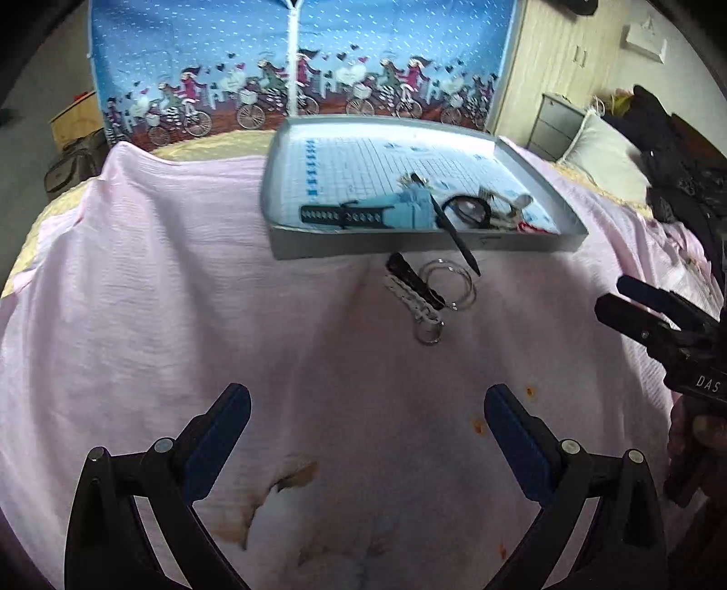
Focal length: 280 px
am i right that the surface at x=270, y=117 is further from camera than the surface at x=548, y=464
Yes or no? Yes.
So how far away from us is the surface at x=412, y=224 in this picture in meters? 0.203 meters.
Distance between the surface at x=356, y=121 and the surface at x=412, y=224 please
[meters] 0.244 meters.
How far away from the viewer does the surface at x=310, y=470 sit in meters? 0.119 meters.
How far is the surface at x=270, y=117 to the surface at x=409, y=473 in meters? 0.997 meters.
